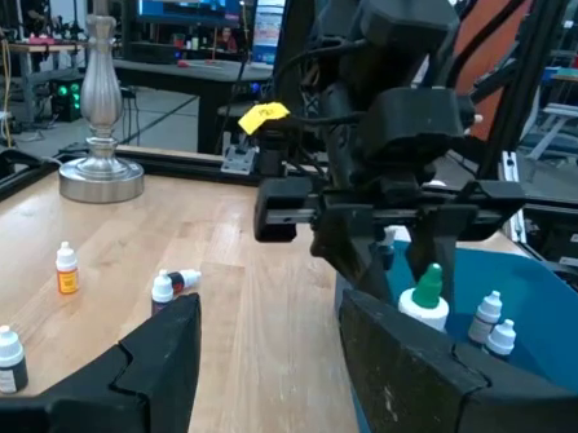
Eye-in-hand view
1. How far left/right must the TCP travel to sit in line with the tray at <542, 303>?
(a) right: 264 mm
(b) left: 264 mm
(a) right: 264 mm
2. If the hand keeps moving straight where it points, how far until the fingertips are level with the tray at <542, 303>?
(a) 223 mm
(b) 327 mm
(a) 223 mm
